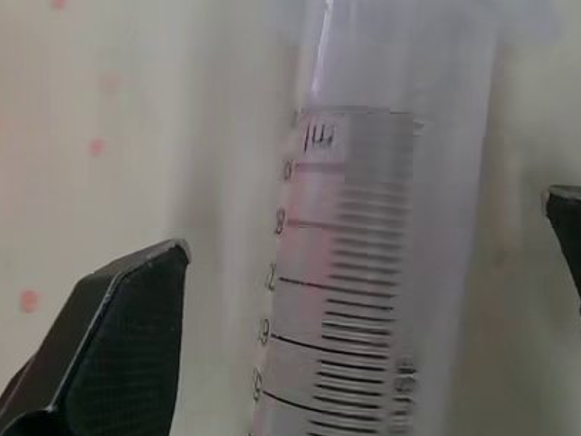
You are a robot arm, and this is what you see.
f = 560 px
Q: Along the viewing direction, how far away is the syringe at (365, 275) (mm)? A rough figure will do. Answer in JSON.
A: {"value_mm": 89}
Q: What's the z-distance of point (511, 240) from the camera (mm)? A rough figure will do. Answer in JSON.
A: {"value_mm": 107}
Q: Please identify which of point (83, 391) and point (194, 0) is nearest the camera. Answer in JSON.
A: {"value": "point (83, 391)"}
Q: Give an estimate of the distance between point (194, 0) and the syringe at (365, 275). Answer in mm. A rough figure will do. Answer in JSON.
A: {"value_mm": 86}
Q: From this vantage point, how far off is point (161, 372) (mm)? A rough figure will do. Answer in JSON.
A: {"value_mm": 91}
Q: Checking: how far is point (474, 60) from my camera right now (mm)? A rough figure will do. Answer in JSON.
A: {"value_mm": 96}
